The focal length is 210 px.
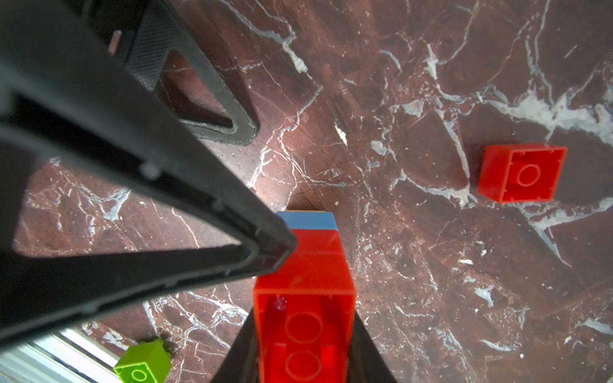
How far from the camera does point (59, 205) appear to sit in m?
0.168

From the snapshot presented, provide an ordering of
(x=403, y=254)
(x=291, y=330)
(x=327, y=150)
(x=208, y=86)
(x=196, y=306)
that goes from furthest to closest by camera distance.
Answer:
(x=196, y=306)
(x=403, y=254)
(x=327, y=150)
(x=208, y=86)
(x=291, y=330)

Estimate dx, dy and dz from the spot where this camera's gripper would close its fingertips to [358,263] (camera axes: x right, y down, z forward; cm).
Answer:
(4.7, 0.8, 8.4)

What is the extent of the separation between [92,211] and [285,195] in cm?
15.5

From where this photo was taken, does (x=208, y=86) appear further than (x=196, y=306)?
No

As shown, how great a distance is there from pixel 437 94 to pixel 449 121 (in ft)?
0.064

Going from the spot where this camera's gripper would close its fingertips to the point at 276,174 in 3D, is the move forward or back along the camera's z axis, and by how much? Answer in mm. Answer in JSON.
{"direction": "forward", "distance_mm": 63}

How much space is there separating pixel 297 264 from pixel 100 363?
286mm

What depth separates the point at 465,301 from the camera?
18.8 centimetres

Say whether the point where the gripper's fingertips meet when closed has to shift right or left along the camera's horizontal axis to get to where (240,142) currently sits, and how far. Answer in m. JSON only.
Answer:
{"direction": "left", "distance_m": 0.042}

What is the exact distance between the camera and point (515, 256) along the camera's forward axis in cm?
17.4

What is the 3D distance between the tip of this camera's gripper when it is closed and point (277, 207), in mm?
82

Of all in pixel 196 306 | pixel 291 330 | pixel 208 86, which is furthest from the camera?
pixel 196 306

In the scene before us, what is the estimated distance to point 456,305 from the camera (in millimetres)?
190

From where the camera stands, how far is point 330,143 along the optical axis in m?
0.151

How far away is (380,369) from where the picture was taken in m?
0.061

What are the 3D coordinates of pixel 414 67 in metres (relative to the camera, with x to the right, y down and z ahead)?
(0.071, -0.071, 0.136)

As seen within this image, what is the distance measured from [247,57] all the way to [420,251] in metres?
0.185

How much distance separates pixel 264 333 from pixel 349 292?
0.035 meters

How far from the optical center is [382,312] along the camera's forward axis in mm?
194

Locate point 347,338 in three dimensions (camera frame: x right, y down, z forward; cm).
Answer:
(1.6, 4.8, 7.3)

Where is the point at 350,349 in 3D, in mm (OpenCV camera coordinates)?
(16, 51, 73)

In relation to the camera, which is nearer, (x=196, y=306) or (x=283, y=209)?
(x=283, y=209)

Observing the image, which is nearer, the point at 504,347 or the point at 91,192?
the point at 91,192

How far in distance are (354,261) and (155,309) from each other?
187 millimetres

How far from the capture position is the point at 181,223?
17.1 centimetres

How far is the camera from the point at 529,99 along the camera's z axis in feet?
0.459
